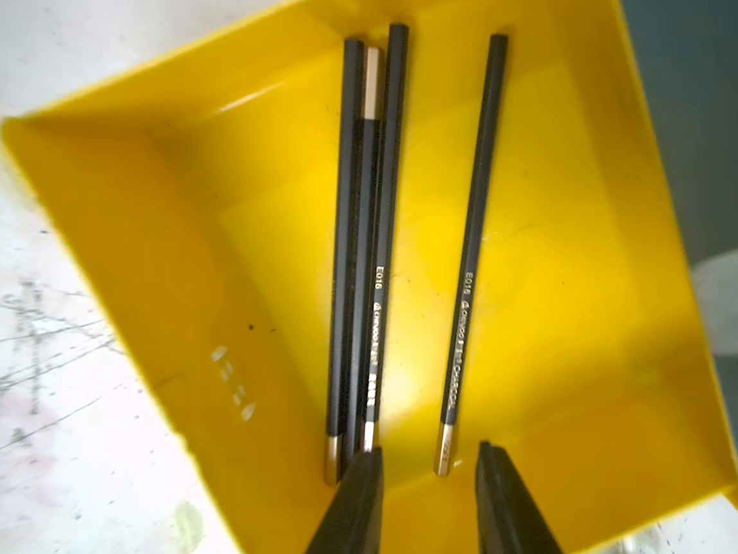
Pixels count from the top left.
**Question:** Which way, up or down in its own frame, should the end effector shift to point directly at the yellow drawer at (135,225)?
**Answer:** Up

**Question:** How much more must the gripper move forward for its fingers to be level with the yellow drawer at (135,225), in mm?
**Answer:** Roughly 57 mm

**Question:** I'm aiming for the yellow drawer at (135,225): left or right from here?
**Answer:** Left

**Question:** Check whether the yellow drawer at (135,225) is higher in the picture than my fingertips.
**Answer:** Yes

